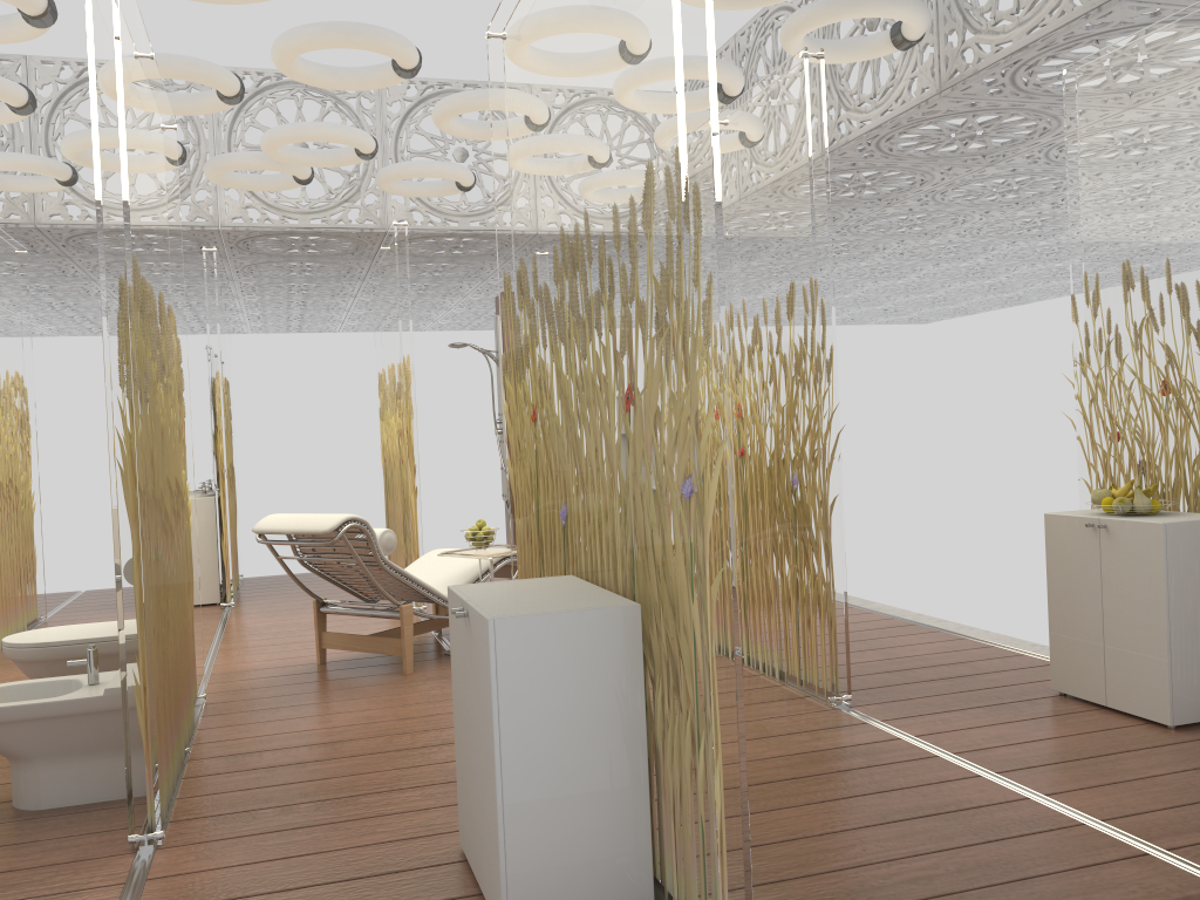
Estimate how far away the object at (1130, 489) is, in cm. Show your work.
Endpoints: (1112, 491), (1153, 492)
Actual size ≈ 15.5 cm
Apparent size = √((1153 − 1112)² + (492 − 491)²) = 41 px
Focal length ≈ 1040 px
Distance from the camera = focal length × actual size ÷ apparent size = 1040 × 15.5 ÷ 41 = 393.2 cm
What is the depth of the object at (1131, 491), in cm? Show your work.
Endpoints: (1112, 490), (1157, 489)
Actual size ≈ 17.6 cm
Apparent size = √((1157 − 1112)² + (490 − 489)²) = 45 px
Distance from the camera = focal length × actual size ÷ apparent size = 1040 × 17.6 ÷ 45 = 406.8 cm
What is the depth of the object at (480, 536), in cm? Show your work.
Endpoints: (464, 535), (495, 535)
Actual size ≈ 16.4 cm
Apparent size = 495 − 464 = 31 px
Distance from the camera = focal length × actual size ÷ apparent size = 1040 × 16.4 ÷ 31 = 550.2 cm
